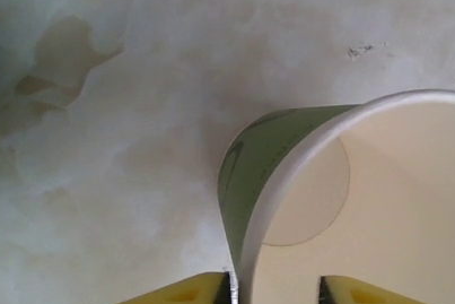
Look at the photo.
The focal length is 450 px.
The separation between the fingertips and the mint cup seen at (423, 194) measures 3 in.
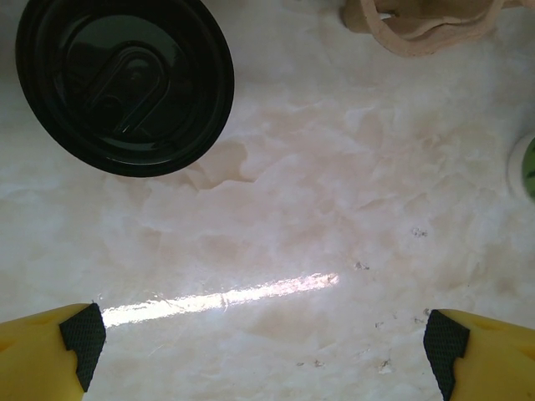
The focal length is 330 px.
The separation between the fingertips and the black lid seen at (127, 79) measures 5 in.
